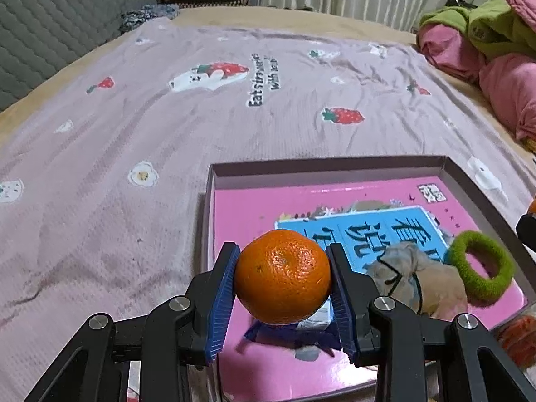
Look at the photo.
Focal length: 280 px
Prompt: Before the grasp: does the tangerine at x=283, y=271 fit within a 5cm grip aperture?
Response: Yes.

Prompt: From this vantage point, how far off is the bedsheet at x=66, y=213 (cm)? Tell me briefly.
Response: Around 22.3cm.

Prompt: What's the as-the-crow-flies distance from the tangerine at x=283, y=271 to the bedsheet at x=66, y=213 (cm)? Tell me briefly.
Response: Roughly 25.9cm.

